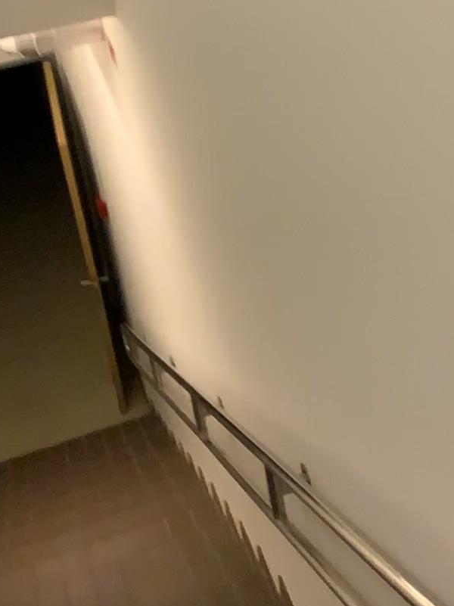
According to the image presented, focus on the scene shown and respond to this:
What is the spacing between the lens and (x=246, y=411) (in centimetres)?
351

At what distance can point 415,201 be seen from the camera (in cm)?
154

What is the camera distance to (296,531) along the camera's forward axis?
123 inches

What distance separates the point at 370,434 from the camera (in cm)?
214

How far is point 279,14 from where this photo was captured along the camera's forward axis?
6.40 feet

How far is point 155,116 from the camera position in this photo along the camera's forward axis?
3993 millimetres

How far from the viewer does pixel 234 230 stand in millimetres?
2880

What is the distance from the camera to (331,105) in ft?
5.94
